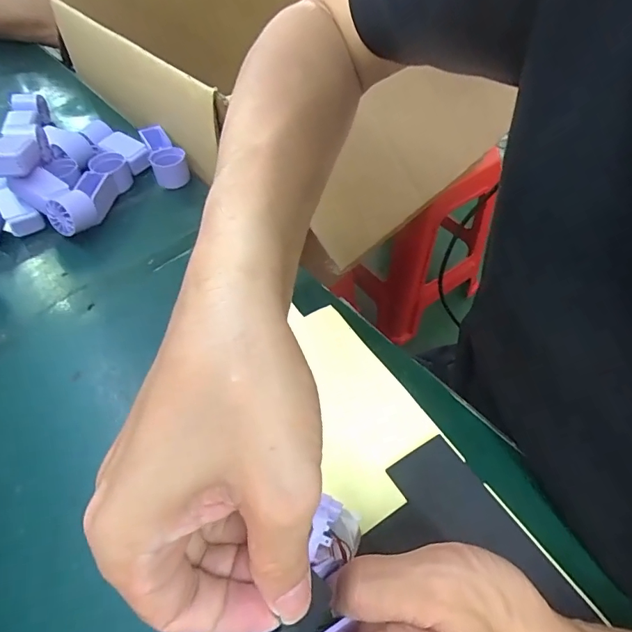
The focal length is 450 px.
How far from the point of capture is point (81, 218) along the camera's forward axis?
0.462 metres

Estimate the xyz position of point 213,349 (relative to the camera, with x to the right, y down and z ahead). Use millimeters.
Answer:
(-33, 11, 142)

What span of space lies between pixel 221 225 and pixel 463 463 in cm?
24.8

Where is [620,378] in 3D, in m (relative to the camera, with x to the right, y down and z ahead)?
(0.174, 0.036, 0.255)

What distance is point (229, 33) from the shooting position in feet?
3.477

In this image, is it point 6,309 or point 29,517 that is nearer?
point 29,517

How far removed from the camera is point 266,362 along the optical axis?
0.144m

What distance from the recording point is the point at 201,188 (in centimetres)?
53.4

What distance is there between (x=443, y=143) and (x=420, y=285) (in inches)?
30.48

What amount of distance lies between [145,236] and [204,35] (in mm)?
795

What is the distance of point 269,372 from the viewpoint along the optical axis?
0.470ft

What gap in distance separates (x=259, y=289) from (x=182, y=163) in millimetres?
424

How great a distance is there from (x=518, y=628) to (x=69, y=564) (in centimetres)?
26.7

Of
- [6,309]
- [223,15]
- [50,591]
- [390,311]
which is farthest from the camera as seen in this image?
[390,311]

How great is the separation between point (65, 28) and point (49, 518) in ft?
2.370

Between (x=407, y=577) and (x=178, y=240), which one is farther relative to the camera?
(x=178, y=240)

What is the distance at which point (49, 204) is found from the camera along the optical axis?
45.8 centimetres

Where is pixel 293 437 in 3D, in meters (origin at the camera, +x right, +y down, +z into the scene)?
(-0.007, 0.039, 0.144)

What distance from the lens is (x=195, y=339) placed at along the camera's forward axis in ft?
0.479

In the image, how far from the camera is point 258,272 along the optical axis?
0.154 meters

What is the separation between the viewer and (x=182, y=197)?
20.67 inches

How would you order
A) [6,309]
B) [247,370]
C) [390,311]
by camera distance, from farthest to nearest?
[390,311]
[6,309]
[247,370]

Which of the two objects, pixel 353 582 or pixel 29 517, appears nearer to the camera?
pixel 353 582
